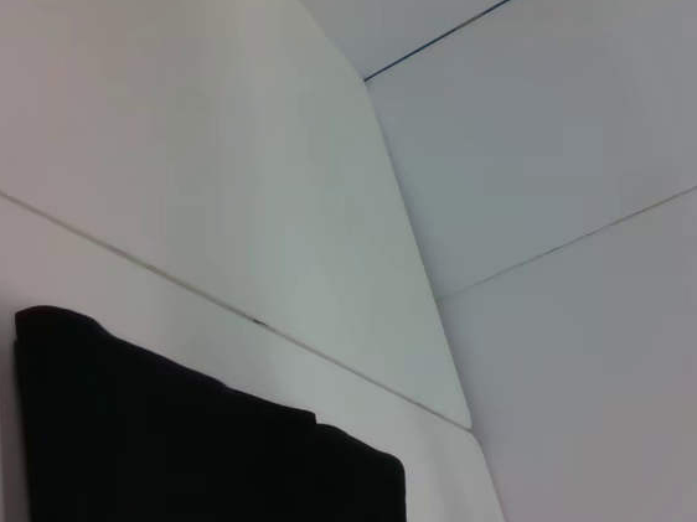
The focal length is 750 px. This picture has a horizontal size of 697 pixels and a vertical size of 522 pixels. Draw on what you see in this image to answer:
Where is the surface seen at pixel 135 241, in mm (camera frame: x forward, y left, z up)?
(432, 121, 11)

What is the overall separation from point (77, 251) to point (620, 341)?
0.641 metres

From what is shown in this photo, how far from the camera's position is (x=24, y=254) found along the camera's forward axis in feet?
1.142

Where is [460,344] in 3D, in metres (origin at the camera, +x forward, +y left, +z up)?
(0.939, -0.140, -0.104)

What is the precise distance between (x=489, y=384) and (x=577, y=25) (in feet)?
1.597

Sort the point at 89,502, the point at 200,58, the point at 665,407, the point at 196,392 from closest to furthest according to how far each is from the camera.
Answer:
1. the point at 89,502
2. the point at 196,392
3. the point at 200,58
4. the point at 665,407

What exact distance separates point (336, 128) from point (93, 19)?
0.432 metres

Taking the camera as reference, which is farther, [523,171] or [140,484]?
[523,171]

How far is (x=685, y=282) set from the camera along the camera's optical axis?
2.715ft

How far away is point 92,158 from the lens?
42.7 cm

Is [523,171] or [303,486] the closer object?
[303,486]

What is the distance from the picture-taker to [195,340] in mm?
442

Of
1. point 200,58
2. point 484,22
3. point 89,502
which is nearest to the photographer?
point 89,502

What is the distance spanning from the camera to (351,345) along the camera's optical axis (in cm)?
65.4

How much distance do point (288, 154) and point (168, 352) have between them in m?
0.337

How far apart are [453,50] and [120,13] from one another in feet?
2.123

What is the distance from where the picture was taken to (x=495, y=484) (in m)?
0.861

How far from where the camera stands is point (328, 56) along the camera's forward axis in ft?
3.309

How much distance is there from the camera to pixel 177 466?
0.375 m

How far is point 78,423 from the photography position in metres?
0.328

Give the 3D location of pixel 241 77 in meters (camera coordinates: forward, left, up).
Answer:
(0.687, 0.097, 0.166)

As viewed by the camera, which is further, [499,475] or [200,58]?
[499,475]

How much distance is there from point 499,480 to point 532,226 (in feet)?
1.011
